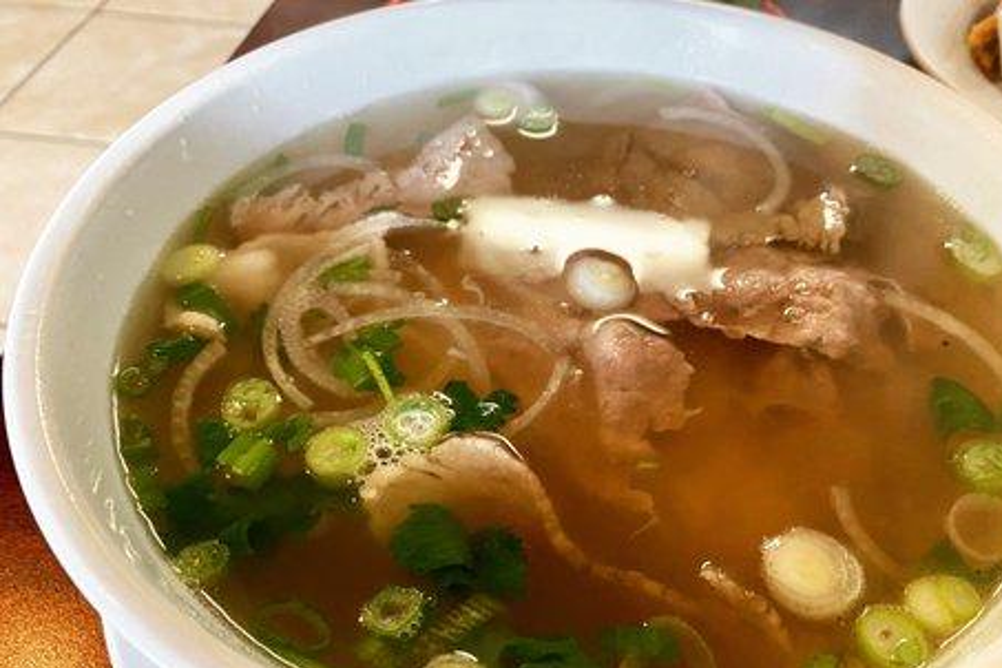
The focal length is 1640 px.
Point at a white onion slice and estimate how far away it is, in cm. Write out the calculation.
Position in the image: (812, 573)
Opposite edges: (762, 545), (859, 600)
Apparent span = sqrt((859 - 762)^2 + (600 - 545)^2) = 112 px
Actual span: about 1.9 cm
Distance = focal length * actual span / apparent span = 1640 * 1.9 / 112 = 27.8 cm
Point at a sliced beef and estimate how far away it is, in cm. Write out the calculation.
Position in the image: (790, 304)
Opposite edges: (677, 299), (883, 315)
Apparent span = sqrt((883 - 677)^2 + (315 - 299)^2) = 207 px
Actual span: about 4.1 cm
Distance = focal length * actual span / apparent span = 1640 * 4.1 / 207 = 32.5 cm
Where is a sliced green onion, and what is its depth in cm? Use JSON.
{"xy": [695, 666], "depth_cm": 27.1}
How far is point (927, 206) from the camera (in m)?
0.34
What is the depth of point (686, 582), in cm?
28.4
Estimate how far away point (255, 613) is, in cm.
26.9
